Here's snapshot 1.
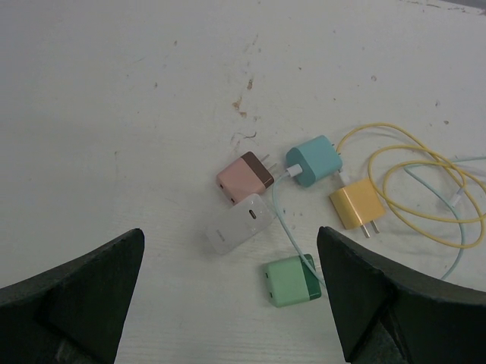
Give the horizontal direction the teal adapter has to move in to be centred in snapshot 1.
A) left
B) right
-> A
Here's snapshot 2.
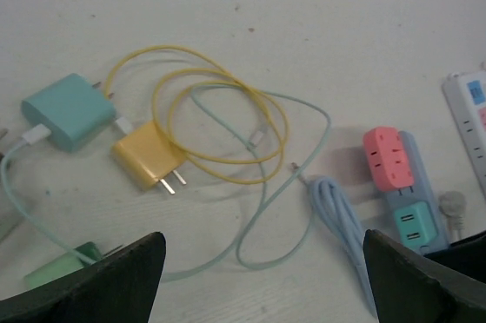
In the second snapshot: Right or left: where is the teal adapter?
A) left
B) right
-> A
